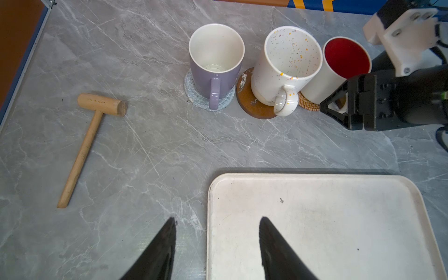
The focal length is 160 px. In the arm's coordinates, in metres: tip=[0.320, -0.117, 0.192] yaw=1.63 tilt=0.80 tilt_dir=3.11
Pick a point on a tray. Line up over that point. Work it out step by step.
Tray: pixel (210, 194)
Where the gripper would land: (209, 206)
Gap right in the image ≈ 0.002 m
Gap up in the image ≈ 0.018 m
Image right, in the arm's axes = (cos(yaw), sin(yaw)) = (cos(1.63), sin(1.63)) = (-0.059, 0.998)
Image up, in the arm's axes = (-sin(yaw), cos(yaw)) = (-0.998, -0.059)
Move = gap right × image right + gap up × image up = 0.002 × (-0.059, 0.998) + 0.018 × (-0.998, -0.059) = (-0.018, 0.001) m
Goal = tip + move = (0.320, -0.117) + (-0.018, 0.001) = (0.302, -0.116) m
Distance to move = √((-0.018)² + 0.001²) = 0.018 m
Lined up before moving (within 0.02 m)? 0.018 < 0.02, so yes
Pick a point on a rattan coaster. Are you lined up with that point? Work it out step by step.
Rattan coaster: pixel (308, 104)
Where the gripper would land: (209, 206)
Gap right in the image ≈ 0.202 m
Gap up in the image ≈ 0.182 m
Image right, in the arm's axes = (cos(yaw), sin(yaw)) = (cos(1.63), sin(1.63)) = (-0.059, 0.998)
Image up, in the arm's axes = (-sin(yaw), cos(yaw)) = (-0.998, -0.059)
Move = gap right × image right + gap up × image up = 0.202 × (-0.059, 0.998) + 0.182 × (-0.998, -0.059) = (-0.194, 0.191) m
Goal = tip + move = (0.320, -0.117) + (-0.194, 0.191) = (0.126, 0.074) m
Distance to move = √((-0.194)² + 0.191²) = 0.272 m
Lined up (within 0.02 m)? 0.272 ≥ 0.02, so no
